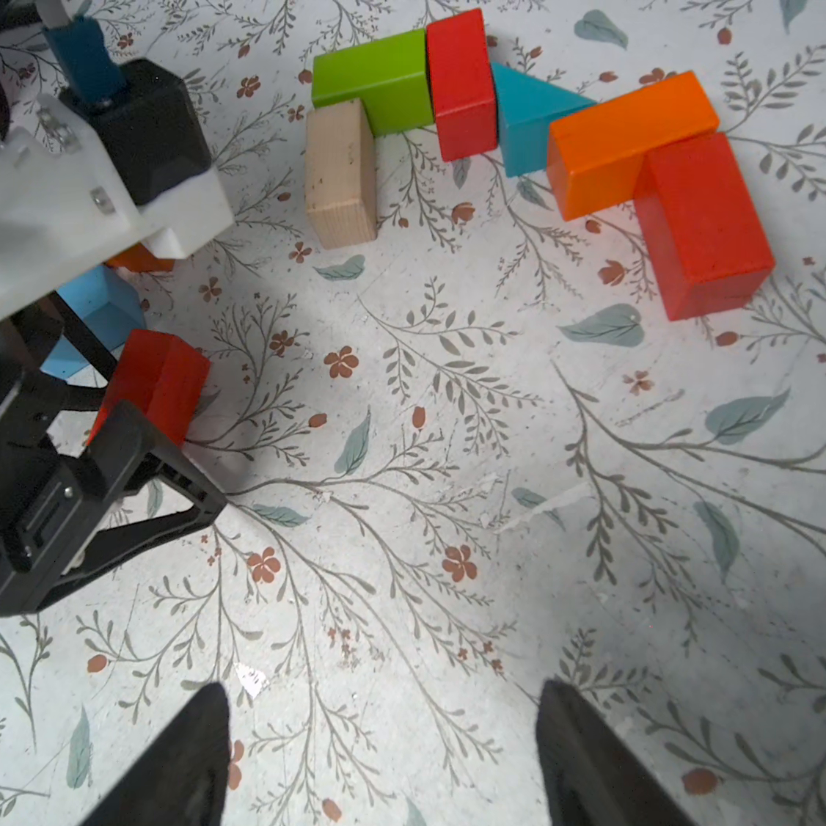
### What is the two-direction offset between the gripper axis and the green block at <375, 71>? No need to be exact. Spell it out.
left by one centimetre, up by thirteen centimetres

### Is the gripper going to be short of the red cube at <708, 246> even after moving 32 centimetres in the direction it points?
no

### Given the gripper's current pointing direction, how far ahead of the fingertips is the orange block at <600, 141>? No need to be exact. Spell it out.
seventeen centimetres

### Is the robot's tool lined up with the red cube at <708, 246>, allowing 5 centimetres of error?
no

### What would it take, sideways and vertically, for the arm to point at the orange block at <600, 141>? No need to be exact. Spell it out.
right by nine centimetres, up by ten centimetres

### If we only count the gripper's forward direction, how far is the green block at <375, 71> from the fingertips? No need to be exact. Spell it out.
twenty-four centimetres

